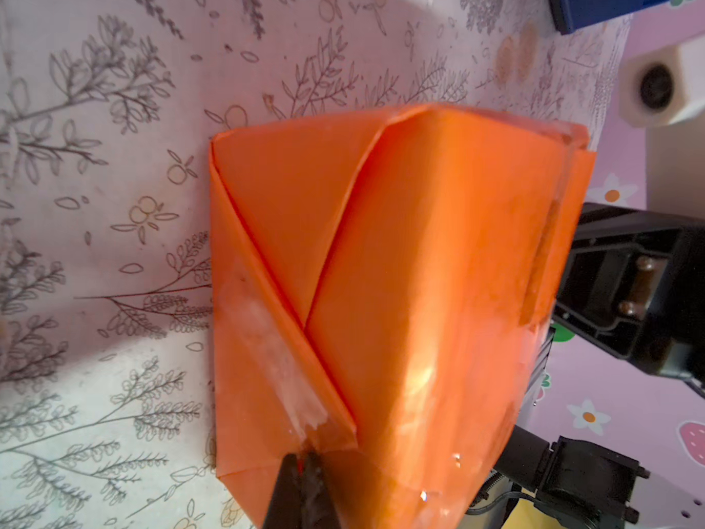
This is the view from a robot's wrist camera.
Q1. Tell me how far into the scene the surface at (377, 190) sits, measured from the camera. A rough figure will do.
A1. ~3 in

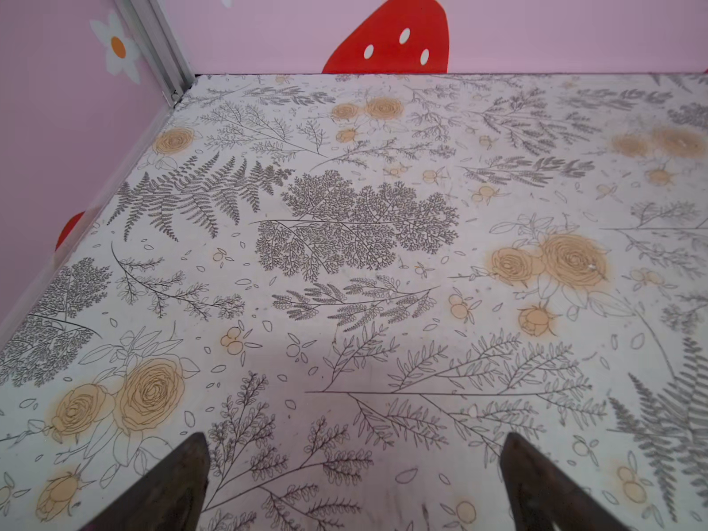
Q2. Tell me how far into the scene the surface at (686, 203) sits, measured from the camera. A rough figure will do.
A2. ~9 in

